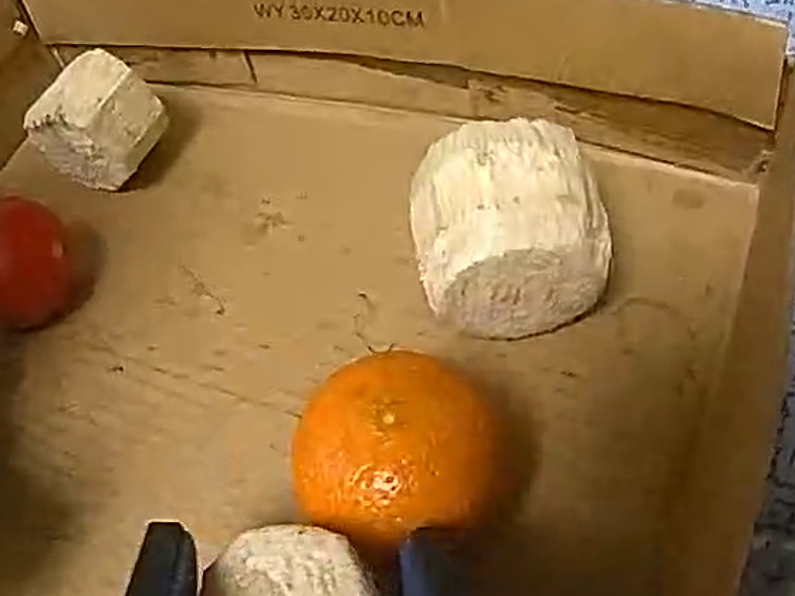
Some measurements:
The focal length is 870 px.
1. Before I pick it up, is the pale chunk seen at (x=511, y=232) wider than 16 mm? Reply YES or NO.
YES.
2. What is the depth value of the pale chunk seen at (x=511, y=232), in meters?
Around 0.136 m.
